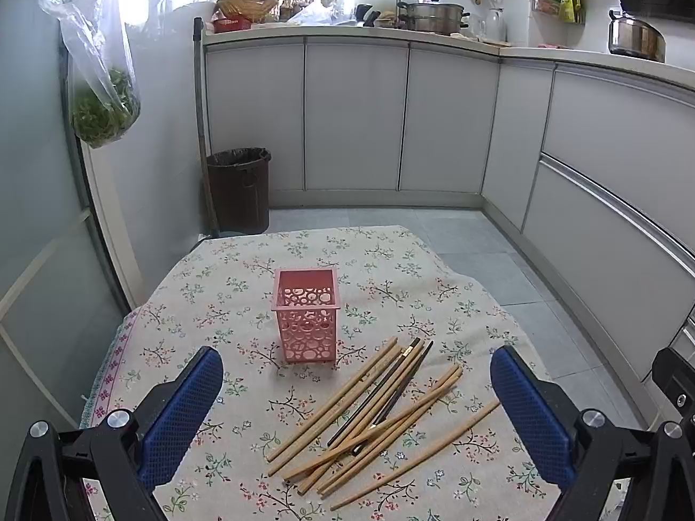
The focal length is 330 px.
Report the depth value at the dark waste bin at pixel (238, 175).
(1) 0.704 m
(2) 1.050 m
2
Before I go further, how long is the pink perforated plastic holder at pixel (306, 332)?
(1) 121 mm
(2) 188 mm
1
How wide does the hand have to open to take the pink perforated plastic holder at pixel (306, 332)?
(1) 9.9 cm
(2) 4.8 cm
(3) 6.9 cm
3
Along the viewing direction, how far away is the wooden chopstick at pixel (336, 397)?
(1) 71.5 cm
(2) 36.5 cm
2
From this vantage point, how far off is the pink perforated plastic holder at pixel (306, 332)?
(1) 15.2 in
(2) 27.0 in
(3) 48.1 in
1
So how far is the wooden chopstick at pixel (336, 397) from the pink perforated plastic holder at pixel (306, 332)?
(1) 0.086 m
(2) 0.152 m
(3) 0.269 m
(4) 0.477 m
1
